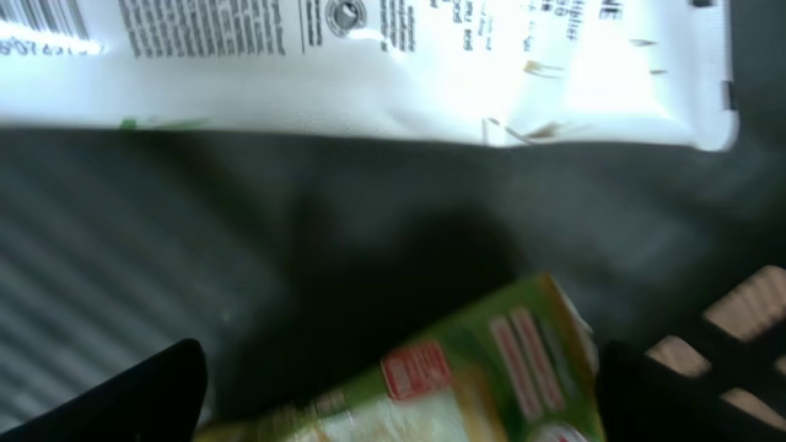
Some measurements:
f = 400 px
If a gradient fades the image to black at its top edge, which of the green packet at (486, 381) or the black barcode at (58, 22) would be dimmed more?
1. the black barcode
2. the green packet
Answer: 1
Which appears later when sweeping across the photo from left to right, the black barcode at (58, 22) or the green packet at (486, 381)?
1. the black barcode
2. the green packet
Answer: 2
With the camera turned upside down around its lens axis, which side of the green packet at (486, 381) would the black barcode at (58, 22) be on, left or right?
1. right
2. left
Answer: 1
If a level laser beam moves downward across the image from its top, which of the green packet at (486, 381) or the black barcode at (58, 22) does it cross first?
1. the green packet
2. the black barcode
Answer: 2
